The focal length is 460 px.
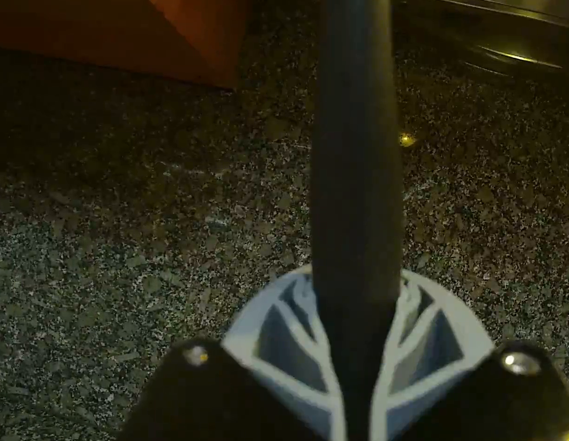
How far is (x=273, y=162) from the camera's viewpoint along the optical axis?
1.853 feet

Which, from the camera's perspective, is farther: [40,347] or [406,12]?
[40,347]

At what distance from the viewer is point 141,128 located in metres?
0.582

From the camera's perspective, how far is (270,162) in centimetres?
56.5

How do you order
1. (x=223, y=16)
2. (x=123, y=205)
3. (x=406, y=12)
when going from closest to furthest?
(x=223, y=16)
(x=406, y=12)
(x=123, y=205)

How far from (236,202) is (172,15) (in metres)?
0.268

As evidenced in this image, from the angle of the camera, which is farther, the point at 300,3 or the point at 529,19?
the point at 300,3

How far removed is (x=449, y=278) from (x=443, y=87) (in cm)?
23.9

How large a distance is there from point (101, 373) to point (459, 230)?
479 millimetres

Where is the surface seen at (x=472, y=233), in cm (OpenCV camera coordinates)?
(22.8, 2.1, 54.1)

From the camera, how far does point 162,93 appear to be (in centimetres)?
57.8

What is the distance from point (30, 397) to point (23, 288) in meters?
0.144

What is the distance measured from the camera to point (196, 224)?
0.579 m

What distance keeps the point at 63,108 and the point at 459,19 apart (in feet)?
1.707

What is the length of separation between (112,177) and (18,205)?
0.137 metres

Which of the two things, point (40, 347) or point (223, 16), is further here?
point (40, 347)

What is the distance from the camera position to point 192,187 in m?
0.578

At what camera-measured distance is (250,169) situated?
569 millimetres

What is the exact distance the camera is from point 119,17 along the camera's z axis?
35.5 centimetres

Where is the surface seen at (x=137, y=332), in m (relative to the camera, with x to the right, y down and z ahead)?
(-0.182, 0.139, 0.594)

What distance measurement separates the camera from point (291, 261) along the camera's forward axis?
22.37 inches

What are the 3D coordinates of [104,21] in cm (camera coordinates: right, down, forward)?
(-15.8, -16.5, 37.6)

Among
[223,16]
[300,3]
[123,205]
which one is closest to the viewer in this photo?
[223,16]
